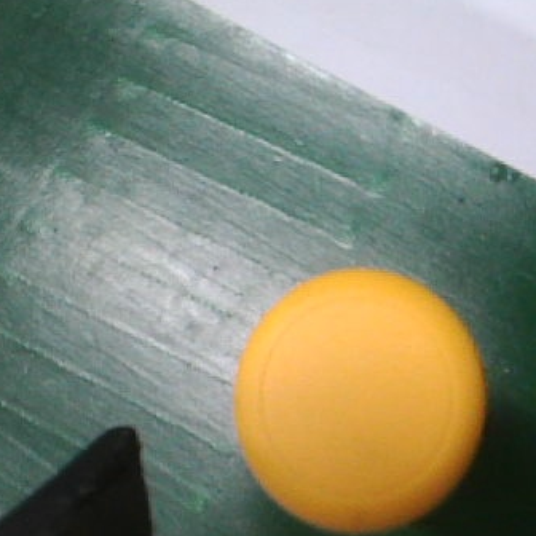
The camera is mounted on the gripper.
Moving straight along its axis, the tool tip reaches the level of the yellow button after 0.6 cm.
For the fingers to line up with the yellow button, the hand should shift 0.2 cm to the left.
